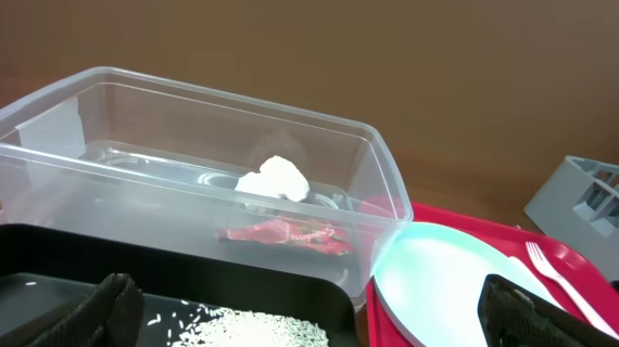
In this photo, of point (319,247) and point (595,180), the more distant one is point (595,180).
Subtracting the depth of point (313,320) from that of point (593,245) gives 0.155 m.
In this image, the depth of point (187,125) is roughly 0.405 m.
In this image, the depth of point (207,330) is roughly 0.260 m.
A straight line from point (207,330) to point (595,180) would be 0.498 m long.
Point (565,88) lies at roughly 0.589 m from the camera.
